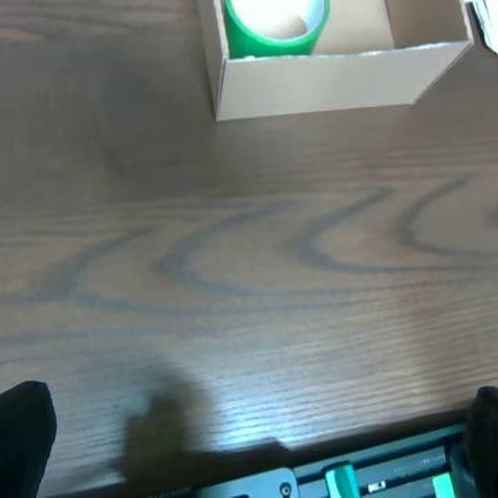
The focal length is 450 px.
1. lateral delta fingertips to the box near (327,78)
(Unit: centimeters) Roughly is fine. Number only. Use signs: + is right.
+5
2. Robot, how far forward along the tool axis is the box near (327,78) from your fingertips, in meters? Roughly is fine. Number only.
0.30
